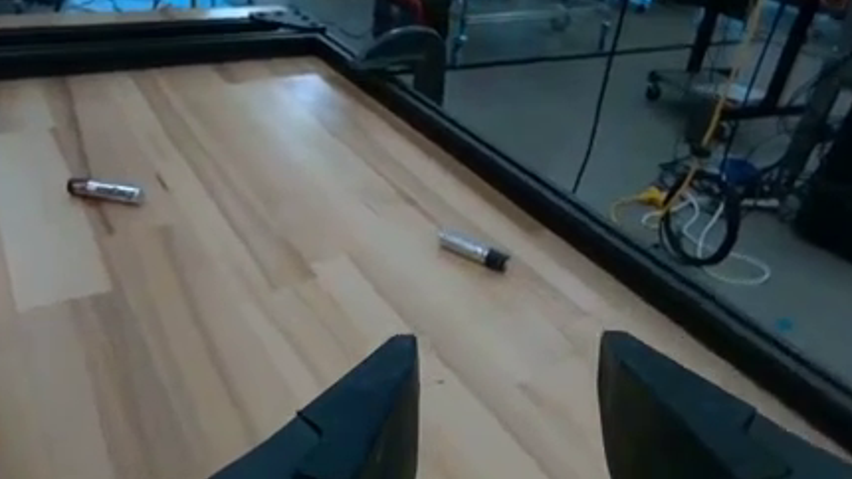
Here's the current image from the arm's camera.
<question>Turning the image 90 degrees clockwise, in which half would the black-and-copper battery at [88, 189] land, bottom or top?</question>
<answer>Top</answer>
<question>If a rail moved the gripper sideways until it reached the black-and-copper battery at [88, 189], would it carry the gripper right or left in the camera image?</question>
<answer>Left</answer>
